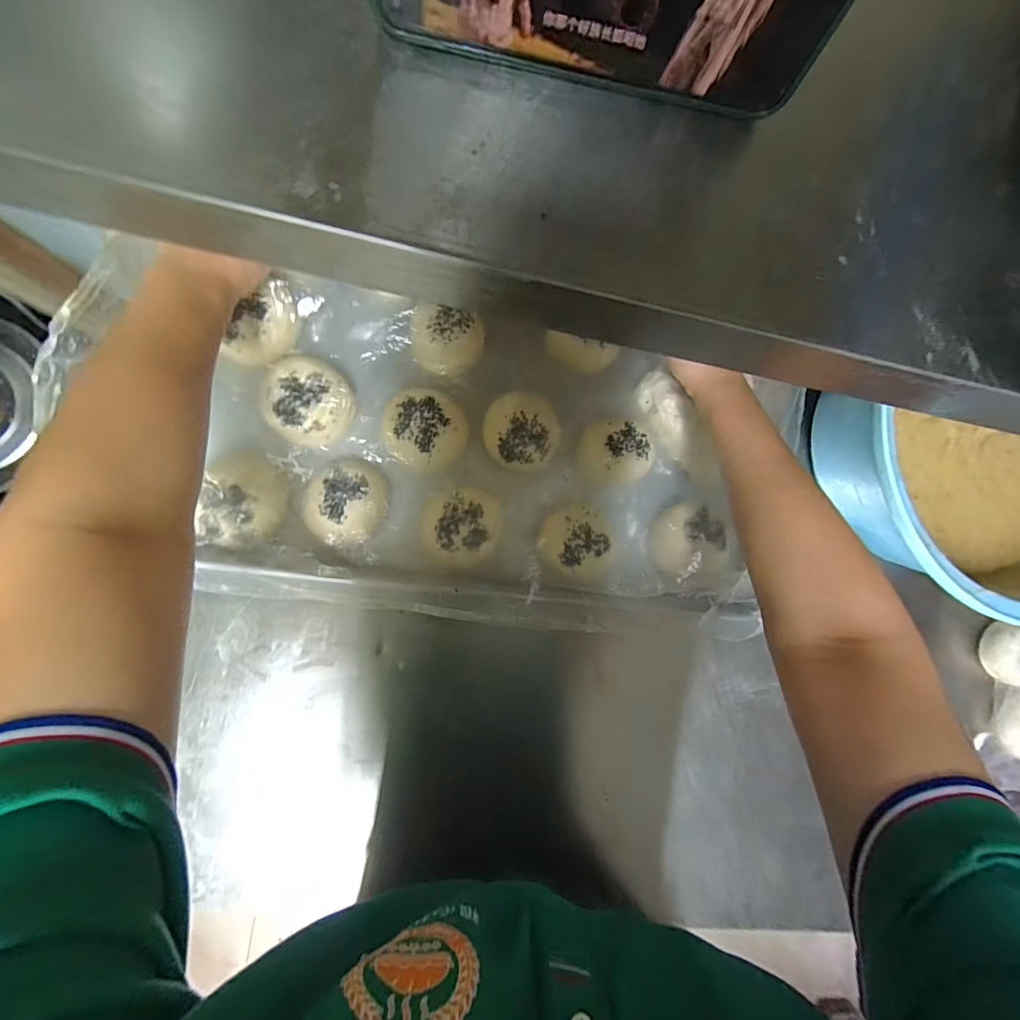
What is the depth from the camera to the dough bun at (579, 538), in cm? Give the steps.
Edges: (575, 504), (575, 580)
Physical span across the line of sight ≈ 7.7 cm
Span in pixels = 580 − 504 = 76 px
Focal length ≈ 450 px
Distance = focal length × physical span / span in pixels = 450 × 7.7 / 76 = 45.6 cm
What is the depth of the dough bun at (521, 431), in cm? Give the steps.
Edges: (521, 392), (521, 471)
Physical span across the line of sight ≈ 7.8 cm
Span in pixels = 471 − 392 = 79 px
Distance = focal length × physical span / span in pixels = 450 × 7.8 / 79 = 44.4 cm
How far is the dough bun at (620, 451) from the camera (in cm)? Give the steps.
Edges: (576, 452), (655, 452)
Physical span across the line of sight ≈ 8.0 cm
Span in pixels = 655 − 576 = 79 px
Distance = focal length × physical span / span in pixels = 450 × 8.0 / 79 = 45.6 cm
